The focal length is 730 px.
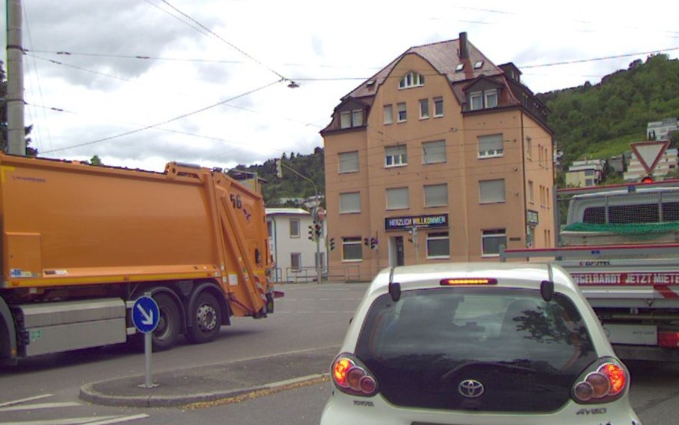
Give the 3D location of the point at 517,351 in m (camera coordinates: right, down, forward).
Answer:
(0.88, 0.68, 3.83)

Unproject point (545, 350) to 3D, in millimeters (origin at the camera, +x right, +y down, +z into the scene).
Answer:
(991, 649, 3723)

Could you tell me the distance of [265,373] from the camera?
28.8 feet

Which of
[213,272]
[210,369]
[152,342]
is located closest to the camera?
[210,369]

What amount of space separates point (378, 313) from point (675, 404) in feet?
16.3

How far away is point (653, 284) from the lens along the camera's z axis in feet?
27.2

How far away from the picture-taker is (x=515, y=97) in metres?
54.8

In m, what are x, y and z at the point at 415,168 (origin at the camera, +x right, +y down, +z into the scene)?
(5.62, -3.18, 57.36)

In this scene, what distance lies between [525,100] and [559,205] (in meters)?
51.6

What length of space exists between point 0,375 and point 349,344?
769 centimetres

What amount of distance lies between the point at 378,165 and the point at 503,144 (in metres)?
9.44

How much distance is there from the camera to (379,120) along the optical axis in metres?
58.7

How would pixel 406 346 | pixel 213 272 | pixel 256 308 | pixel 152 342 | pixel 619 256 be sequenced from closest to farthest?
pixel 406 346 → pixel 619 256 → pixel 152 342 → pixel 213 272 → pixel 256 308

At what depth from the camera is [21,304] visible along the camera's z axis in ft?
33.7

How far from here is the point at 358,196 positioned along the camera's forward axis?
59342 mm

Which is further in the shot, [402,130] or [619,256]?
[402,130]

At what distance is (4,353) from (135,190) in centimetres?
375

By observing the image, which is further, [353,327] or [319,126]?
[319,126]

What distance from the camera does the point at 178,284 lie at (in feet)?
44.1

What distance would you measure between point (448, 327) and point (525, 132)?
183 ft

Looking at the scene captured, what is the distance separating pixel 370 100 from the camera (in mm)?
58987

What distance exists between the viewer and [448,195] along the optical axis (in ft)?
185

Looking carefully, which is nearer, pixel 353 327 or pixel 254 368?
pixel 353 327
